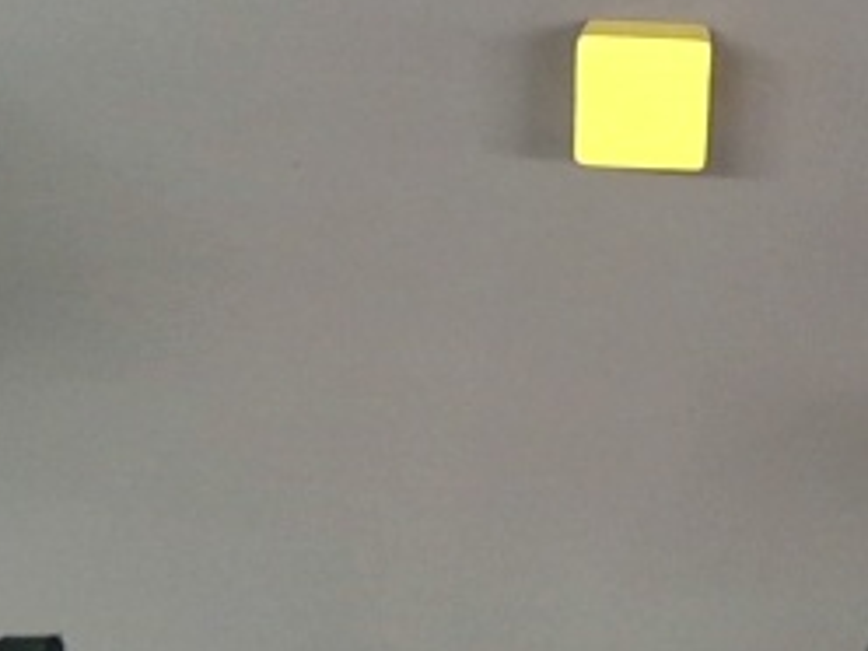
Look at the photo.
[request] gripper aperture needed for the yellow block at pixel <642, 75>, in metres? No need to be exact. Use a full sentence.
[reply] To fit around the yellow block at pixel <642, 75>, the fingers should spread 0.05m.
